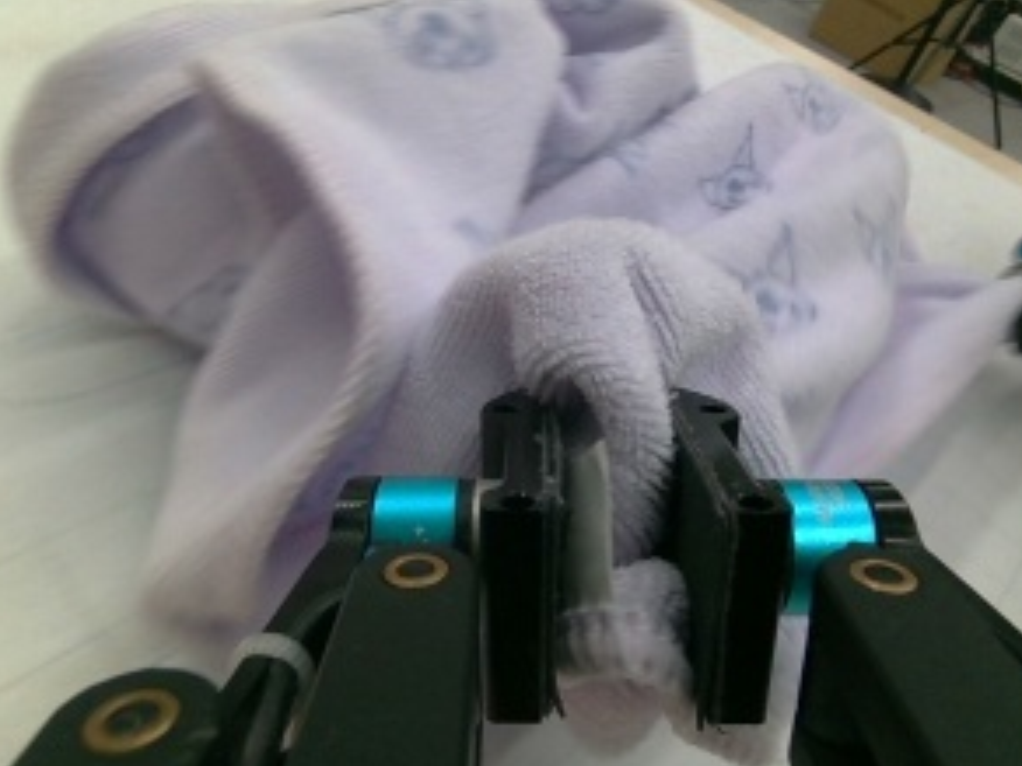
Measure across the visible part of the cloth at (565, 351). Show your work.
True size: about 21.3 cm
Edge pixels: (12, 181), (895, 453)
Size in the image = sqrt((895 - 12)^2 + (453 - 181)^2) = 924 px
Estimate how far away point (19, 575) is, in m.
0.140
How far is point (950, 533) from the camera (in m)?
0.208
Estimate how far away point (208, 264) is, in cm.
16.0
